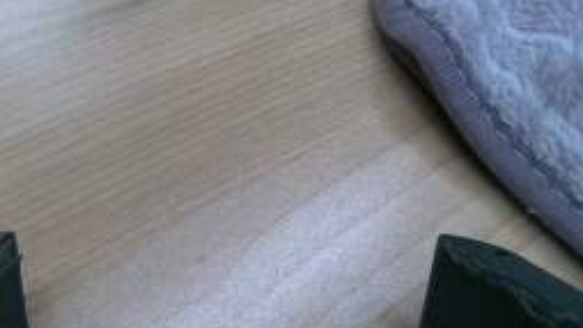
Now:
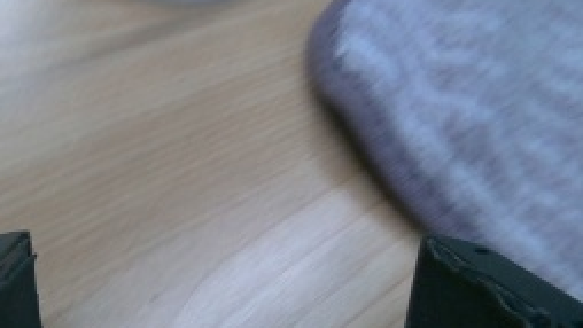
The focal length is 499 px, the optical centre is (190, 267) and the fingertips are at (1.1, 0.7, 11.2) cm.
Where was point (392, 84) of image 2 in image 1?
[472, 21]
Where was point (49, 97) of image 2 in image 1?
[88, 46]
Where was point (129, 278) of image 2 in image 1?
[173, 237]
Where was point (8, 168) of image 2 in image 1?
[45, 120]
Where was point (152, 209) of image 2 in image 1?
[199, 164]
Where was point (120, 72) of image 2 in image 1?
[165, 18]
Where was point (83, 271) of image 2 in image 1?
[123, 229]
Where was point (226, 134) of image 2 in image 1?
[281, 82]
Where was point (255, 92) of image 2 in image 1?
[315, 38]
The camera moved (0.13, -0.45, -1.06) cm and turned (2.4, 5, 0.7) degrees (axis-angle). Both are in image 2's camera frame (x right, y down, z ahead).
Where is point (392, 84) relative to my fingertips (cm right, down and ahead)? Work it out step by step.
Same point in image 1: (472, 21)
Lens distortion: small
Without the rotation = (472, 21) rotated by (-2.4, -5, -0.7) degrees = (410, 53)
Parallax in y = 53 − 84 = -31 px
Pixels from centre = 53 − 267 = -214 px
Depth = (focal length × move down − pixels from centre × move ahead) ÷ parallax = (499 × (-0.45) − (-214) × (-1.06)) ÷ (-31) = (-224.55 − 226.84) ÷ (-31) = -451.39 ÷ (-31) = 14.6 cm
Right of the camera = (x − centre x) × depth ÷ focal length = (392 − 190) × 14.6 ÷ 499 = 5.9 cm
Down from the camera = (y − centre y) × depth ÷ focal length = (84 − 267) × 14.6 ÷ 499 = -5.4 cm
Offset = (right, down, depth) − fingertips = (5.9, -5.4, 14.6) − (1.1, 0.7, 11.2) = (4.8, -6.1, 3.4) cm
If I closed now, would that point be between the fingertips? no
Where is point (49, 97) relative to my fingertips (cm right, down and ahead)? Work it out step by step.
Same point in image 1: (88, 46)
Lens distortion: small
Without the rotation = (88, 46) rotated by (-2.4, -5, -0.7) degrees = (41, 68)
Parallax in y = 68 − 97 = -29 px
Pixels from centre = 68 − 267 = -199 px
Depth = (focal length × move down − pixels from centre × move ahead) ÷ parallax = (499 × (-0.45) − (-199) × (-1.06)) ÷ (-29) = (-224.55 − 210.94) ÷ (-29) = -435.49 ÷ (-29) = 15.0 cm
Right of the camera = (x − centre x) × depth ÷ focal length = (49 − 190) × 15.0 ÷ 499 = -4.2 cm
Down from the camera = (y − centre y) × depth ÷ focal length = (97 − 267) × 15.0 ÷ 499 = -5.1 cm
Offset = (right, down, depth) − fingertips = (-4.2, -5.1, 15.0) − (1.1, 0.7, 11.2) = (-5.3, -5.8, 3.8) cm
If I closed now, would that point be between the fingertips? no
